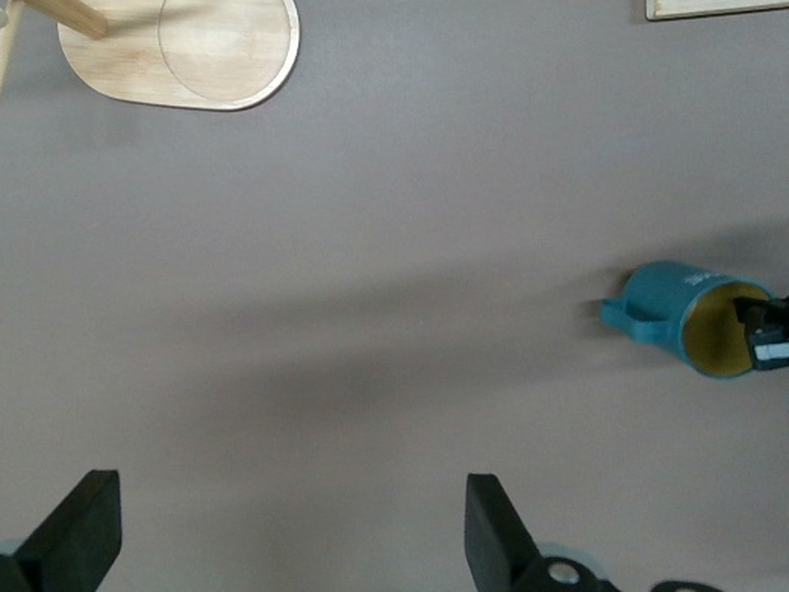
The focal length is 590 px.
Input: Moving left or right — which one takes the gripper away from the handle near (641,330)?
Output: left
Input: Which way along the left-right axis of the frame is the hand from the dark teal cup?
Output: left
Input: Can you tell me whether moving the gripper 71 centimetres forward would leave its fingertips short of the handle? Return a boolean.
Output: False
